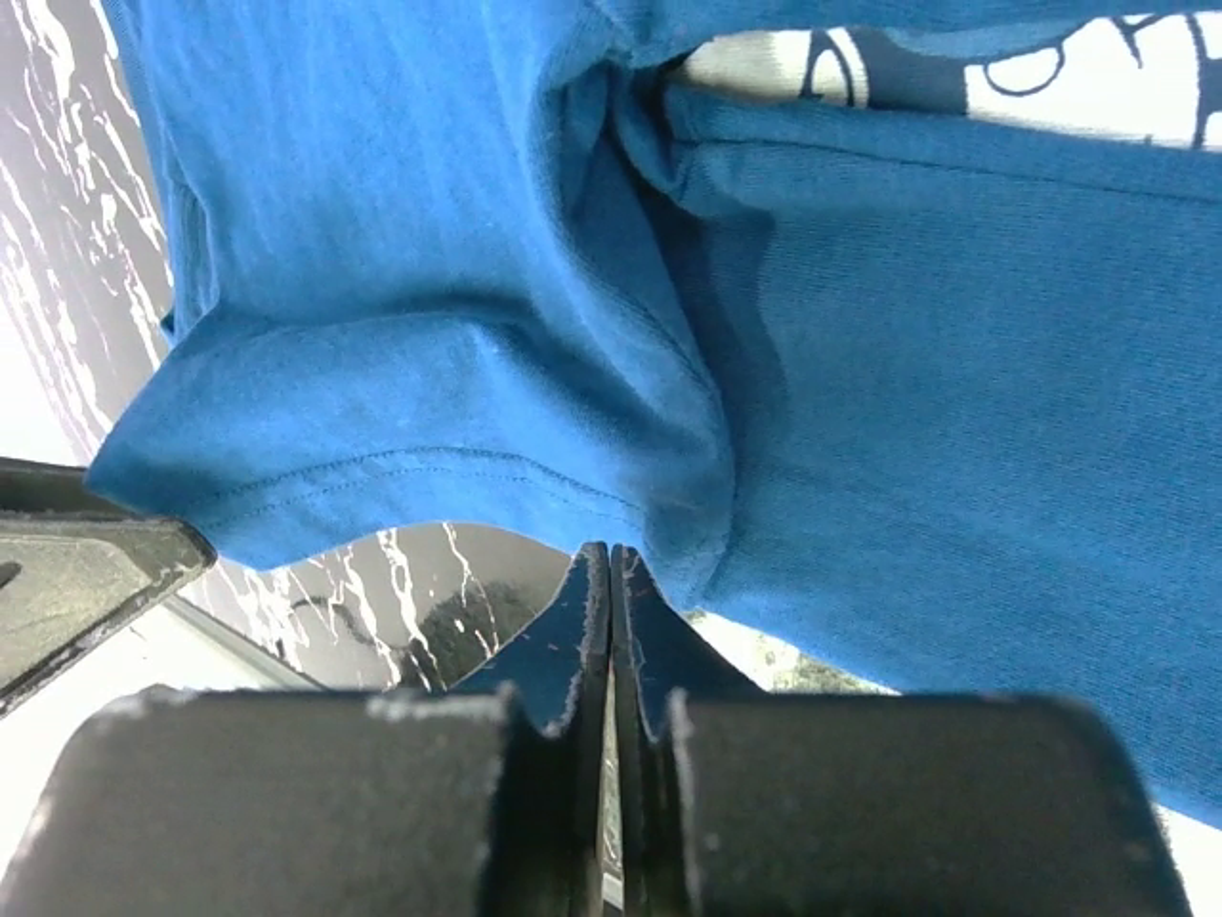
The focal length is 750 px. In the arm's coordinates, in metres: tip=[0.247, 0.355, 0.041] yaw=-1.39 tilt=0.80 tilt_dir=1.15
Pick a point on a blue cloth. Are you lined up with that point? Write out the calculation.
Blue cloth: pixel (875, 367)
Spot straight below the gripper: (638, 545)
Error right in the picture ≈ 0.038 m
Error up in the picture ≈ 0.042 m
Picture right, in the arm's axes = (cos(yaw), sin(yaw)) = (cos(-1.39), sin(-1.39)) = (0.180, -0.984)
Picture up, in the arm's axes = (-sin(yaw), cos(yaw)) = (0.984, 0.180)
Move = error right × picture right + error up × picture up = 0.038 × (0.180, -0.984) + 0.042 × (0.984, 0.180) = (0.048, -0.030) m
Goal = tip + move = (0.247, 0.355) + (0.048, -0.030) = (0.295, 0.325) m
Distance to move = √(0.048² + (-0.030)²) = 0.057 m
Lined up (within 0.02 m)? 0.057 ≥ 0.02, so no
